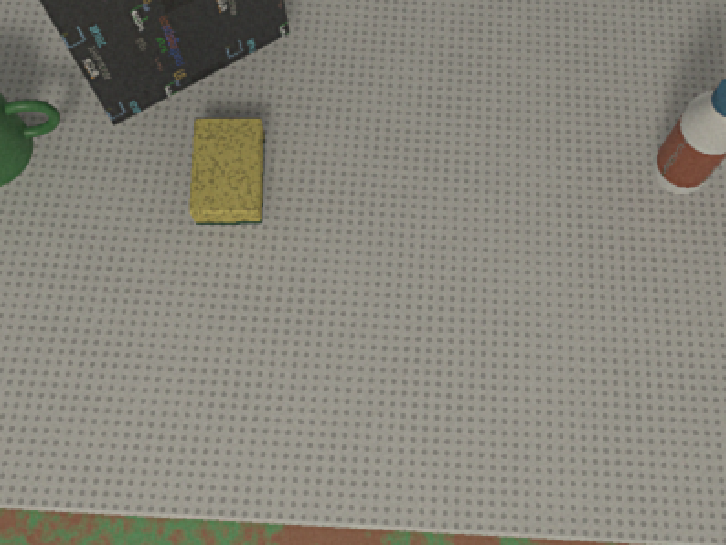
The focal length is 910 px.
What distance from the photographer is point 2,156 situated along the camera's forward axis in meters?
0.794

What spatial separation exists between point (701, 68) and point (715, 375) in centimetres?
29.9

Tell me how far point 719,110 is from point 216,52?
0.441m

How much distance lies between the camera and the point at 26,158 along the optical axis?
82.8cm

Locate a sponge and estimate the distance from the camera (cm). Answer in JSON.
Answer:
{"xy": [227, 170], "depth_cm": 79.7}

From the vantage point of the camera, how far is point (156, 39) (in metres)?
0.768

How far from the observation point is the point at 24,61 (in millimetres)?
868

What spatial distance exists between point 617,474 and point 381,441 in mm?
194

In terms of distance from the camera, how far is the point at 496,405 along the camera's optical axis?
0.763 meters

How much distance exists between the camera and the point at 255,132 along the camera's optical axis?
80.8 cm

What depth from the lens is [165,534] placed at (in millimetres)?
1484

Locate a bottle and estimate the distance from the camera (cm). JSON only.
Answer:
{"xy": [703, 136], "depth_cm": 72.1}

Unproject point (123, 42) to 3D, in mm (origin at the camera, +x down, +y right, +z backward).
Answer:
(-188, -196, -748)

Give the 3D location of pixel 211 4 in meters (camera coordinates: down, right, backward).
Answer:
(-0.227, -0.128, -0.768)

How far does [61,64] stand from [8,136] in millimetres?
114

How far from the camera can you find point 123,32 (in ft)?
2.416
